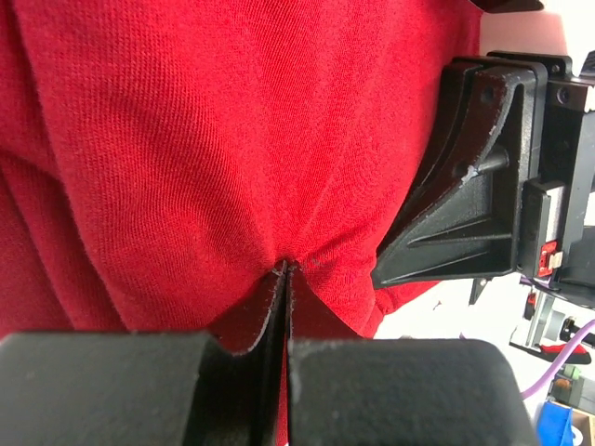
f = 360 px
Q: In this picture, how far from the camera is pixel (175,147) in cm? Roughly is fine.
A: Around 9 centimeters
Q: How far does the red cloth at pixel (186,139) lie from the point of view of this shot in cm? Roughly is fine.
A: Around 9 centimeters
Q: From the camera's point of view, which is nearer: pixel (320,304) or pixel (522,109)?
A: Pixel (320,304)
